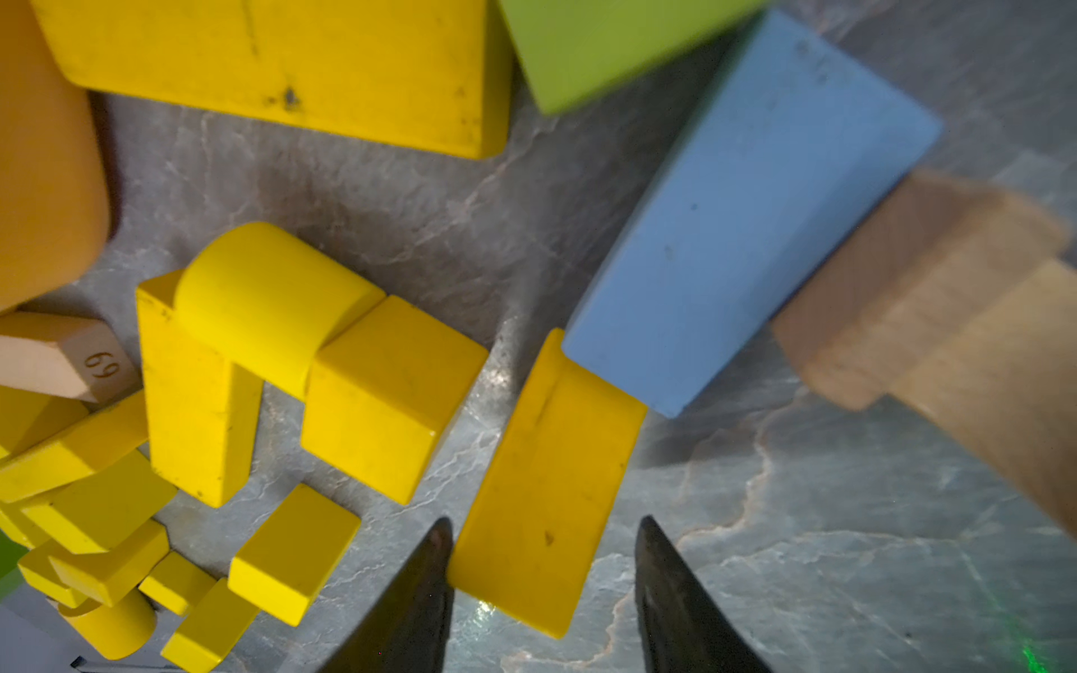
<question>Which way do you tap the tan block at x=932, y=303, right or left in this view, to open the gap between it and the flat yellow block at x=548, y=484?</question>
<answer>right</answer>
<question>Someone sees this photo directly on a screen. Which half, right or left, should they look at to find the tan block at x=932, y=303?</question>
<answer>right</answer>
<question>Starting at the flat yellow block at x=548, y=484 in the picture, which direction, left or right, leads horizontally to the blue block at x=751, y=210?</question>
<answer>right</answer>
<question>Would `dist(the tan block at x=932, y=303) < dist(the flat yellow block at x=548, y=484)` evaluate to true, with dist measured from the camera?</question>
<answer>yes</answer>
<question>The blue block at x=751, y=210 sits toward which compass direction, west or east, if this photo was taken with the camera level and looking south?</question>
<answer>west</answer>
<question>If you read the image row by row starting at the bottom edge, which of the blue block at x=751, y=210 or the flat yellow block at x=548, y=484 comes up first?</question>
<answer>the flat yellow block</answer>
